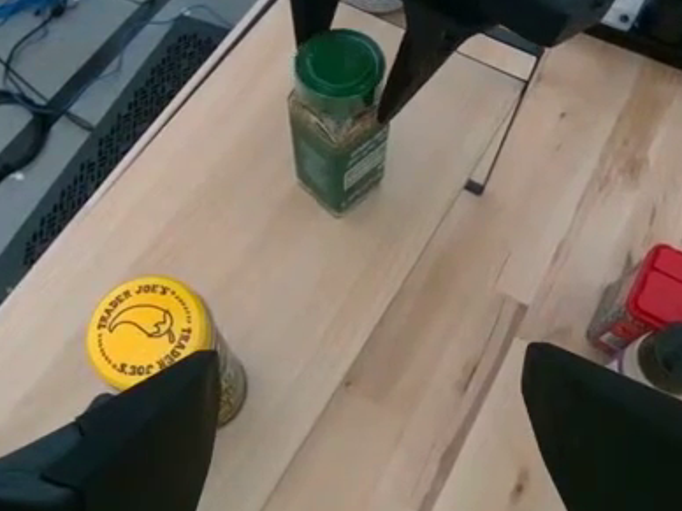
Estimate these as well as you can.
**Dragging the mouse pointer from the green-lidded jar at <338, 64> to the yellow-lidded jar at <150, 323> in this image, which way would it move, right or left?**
left

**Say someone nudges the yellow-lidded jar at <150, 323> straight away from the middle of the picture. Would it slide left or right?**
left

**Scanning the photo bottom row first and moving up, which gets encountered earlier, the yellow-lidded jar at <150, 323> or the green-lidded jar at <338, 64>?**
the yellow-lidded jar

